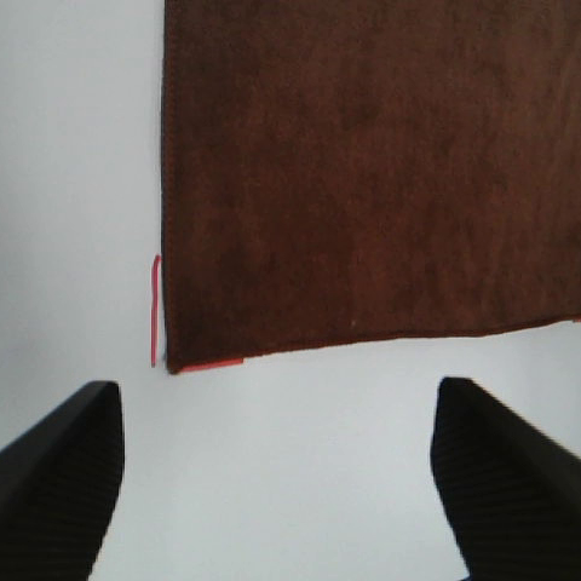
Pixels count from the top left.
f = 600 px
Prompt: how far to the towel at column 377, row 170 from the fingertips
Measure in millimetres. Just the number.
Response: 183

